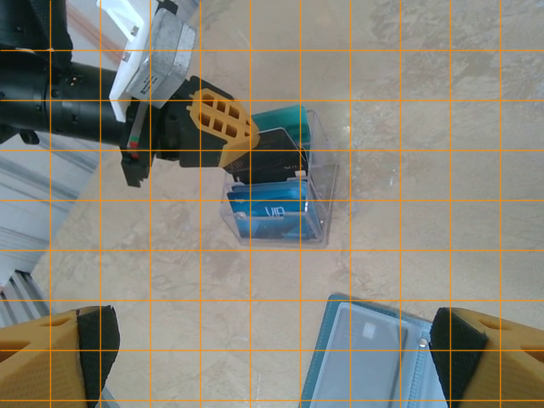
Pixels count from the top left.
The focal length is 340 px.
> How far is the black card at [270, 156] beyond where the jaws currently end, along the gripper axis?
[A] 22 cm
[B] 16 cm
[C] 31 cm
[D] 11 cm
[A] 22 cm
